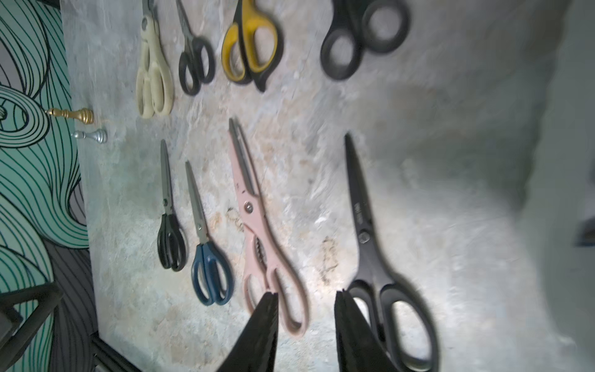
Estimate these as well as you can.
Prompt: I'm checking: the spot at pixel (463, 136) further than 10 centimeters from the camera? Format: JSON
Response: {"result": true}

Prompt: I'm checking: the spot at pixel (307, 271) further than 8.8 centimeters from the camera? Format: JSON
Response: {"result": true}

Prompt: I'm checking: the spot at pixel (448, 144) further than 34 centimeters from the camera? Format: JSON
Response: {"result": false}

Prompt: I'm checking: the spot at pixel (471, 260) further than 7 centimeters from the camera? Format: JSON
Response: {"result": true}

